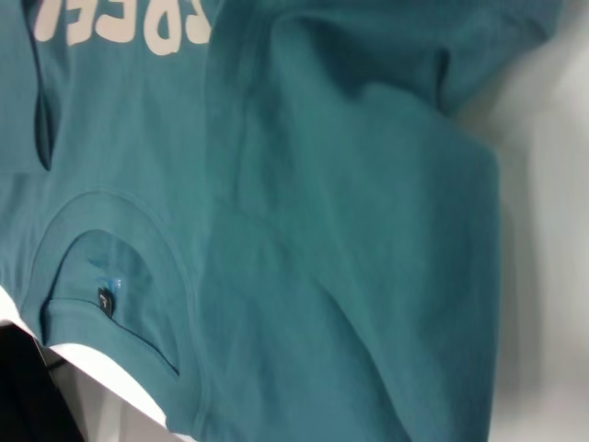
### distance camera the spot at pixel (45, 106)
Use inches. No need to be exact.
~15 inches

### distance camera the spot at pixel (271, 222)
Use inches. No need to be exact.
~10 inches

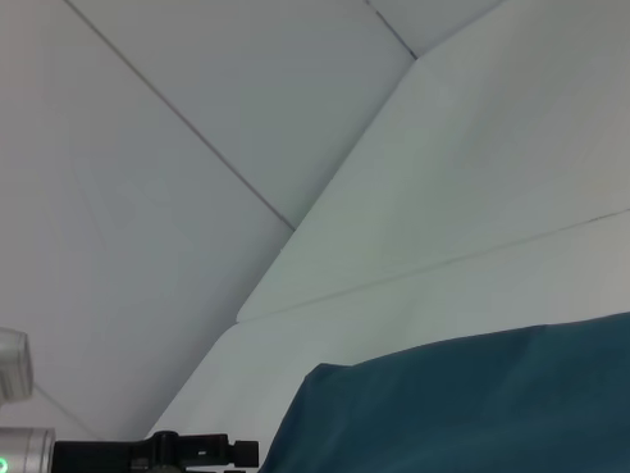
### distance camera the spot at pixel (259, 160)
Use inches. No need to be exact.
~45 inches

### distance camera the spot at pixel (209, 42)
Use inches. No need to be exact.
~45 inches

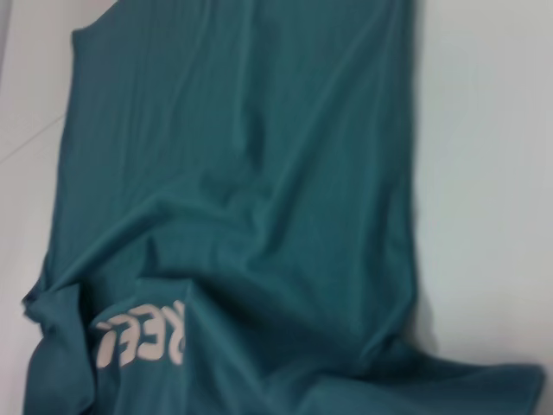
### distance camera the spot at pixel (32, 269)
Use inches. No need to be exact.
~27 inches

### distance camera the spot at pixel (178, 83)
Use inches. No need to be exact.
~20 inches

